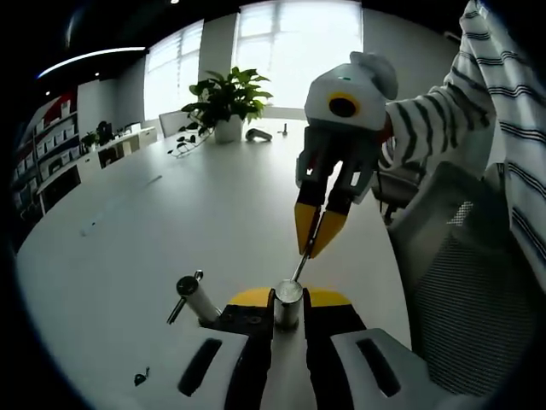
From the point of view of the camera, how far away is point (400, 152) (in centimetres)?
21.2

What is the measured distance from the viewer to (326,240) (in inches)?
6.10

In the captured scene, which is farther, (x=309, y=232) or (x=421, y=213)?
(x=421, y=213)

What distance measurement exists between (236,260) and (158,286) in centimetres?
11.0

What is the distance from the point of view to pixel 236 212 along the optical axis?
303 mm

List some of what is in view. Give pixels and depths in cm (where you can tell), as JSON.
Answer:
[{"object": "mesh chair", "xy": [461, 291]}, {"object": "potted plant", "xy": [226, 97], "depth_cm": 63.9}, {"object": "white table", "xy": [129, 222]}]

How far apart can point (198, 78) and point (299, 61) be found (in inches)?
62.62

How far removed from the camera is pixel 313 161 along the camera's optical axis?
6.81 inches

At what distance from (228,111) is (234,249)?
2.019 ft

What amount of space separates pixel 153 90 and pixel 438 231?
4.364 m

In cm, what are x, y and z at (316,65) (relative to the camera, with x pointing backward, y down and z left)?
(-175.3, -183.9, -38.9)

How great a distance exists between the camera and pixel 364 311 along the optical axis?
0.160 metres

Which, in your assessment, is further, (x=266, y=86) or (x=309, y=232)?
(x=266, y=86)

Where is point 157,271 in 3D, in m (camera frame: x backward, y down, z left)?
(-0.181, 0.081, 0.167)

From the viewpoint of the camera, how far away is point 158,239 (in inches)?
8.97

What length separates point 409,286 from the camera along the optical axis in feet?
0.662

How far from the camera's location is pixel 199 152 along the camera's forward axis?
61.8 centimetres

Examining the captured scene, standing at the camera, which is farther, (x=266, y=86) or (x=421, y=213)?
(x=266, y=86)
